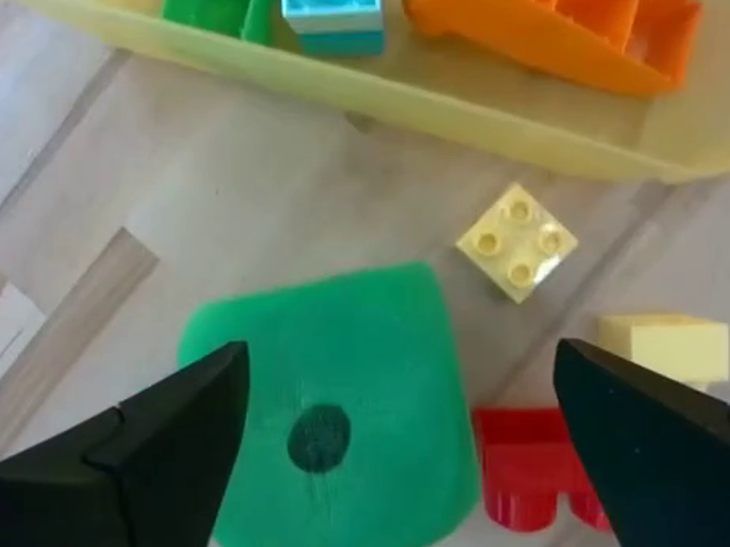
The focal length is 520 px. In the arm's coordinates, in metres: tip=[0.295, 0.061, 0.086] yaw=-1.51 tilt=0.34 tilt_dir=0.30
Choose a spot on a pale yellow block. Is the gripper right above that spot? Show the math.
Pale yellow block: at (665, 349)
Spot straight below the gripper: (405, 312)
Gap right in the picture ≈ 0.088 m
Gap up in the picture ≈ -0.009 m
Picture right, in the arm's axes = (cos(yaw), sin(yaw)) = (cos(-1.51), sin(-1.51)) = (0.061, -0.998)
Picture up, in the arm's axes = (-sin(yaw), cos(yaw)) = (0.998, 0.061)
Move = gap right × picture right + gap up × picture up = 0.088 × (0.061, -0.998) + (-0.009) × (0.998, 0.061) = (-0.004, -0.088) m
New position = tip + move = (0.295, 0.061) + (-0.004, -0.088) = (0.291, -0.027) m
Distance to move = √((-0.004)² + (-0.088)²) = 0.088 m
Lined up (within 0.02 m)? 0.088 ≥ 0.02, so no
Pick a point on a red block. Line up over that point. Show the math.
Red block: at (530, 466)
Spot straight below the gripper: (405, 312)
Gap right in the picture ≈ 0.043 m
Gap up in the picture ≈ -0.051 m
Picture right, in the arm's axes = (cos(yaw), sin(yaw)) = (cos(-1.51), sin(-1.51)) = (0.061, -0.998)
Picture up, in the arm's axes = (-sin(yaw), cos(yaw)) = (0.998, 0.061)
Move = gap right × picture right + gap up × picture up = 0.043 × (0.061, -0.998) + (-0.051) × (0.998, 0.061) = (-0.048, -0.046) m
New position = tip + move = (0.295, 0.061) + (-0.048, -0.046) = (0.247, 0.015) m
Distance to move = √((-0.048)² + (-0.046)²) = 0.066 m
Lined up before the move (within 0.02 m)? 0.066 ≥ 0.02, so no
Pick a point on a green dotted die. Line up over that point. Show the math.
Green dotted die: at (322, 409)
Spot straight below the gripper: (405, 312)
Gap right in the picture ≈ -0.021 m
Gap up in the picture ≈ -0.017 m
Picture right, in the arm's axes = (cos(yaw), sin(yaw)) = (cos(-1.51), sin(-1.51)) = (0.061, -0.998)
Picture up, in the arm's axes = (-sin(yaw), cos(yaw)) = (0.998, 0.061)
Move = gap right × picture right + gap up × picture up = -0.021 × (0.061, -0.998) + (-0.017) × (0.998, 0.061) = (-0.018, 0.020) m
New position = tip + move = (0.295, 0.061) + (-0.018, 0.020) = (0.277, 0.081) m
Distance to move = √((-0.018)² + 0.020²) = 0.027 m
Lined up before the move (within 0.02 m)? 0.027 ≥ 0.02, so no
